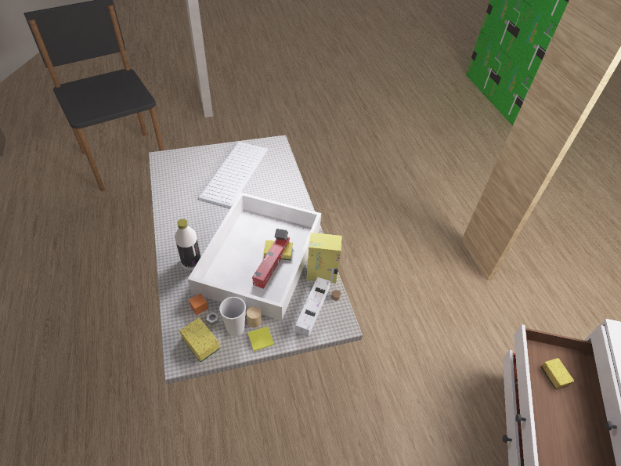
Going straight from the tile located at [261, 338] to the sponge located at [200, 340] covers 17cm.
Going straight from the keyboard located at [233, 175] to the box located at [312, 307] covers 67cm.
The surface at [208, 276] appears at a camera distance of 149cm.
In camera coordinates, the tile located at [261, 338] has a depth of 135cm.
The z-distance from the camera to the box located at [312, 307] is 139cm.
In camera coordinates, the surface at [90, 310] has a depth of 214cm.
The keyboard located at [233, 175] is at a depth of 179cm.
